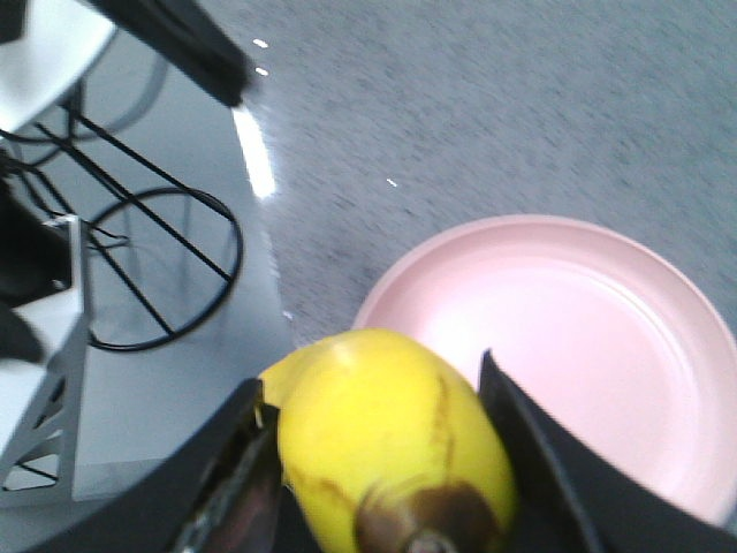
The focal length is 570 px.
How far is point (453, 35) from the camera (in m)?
0.464
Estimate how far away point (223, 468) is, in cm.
8.2
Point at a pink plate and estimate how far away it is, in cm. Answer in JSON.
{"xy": [597, 327], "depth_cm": 32.0}
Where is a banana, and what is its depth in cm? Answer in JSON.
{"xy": [397, 467], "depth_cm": 8.3}
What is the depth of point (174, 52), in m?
0.134
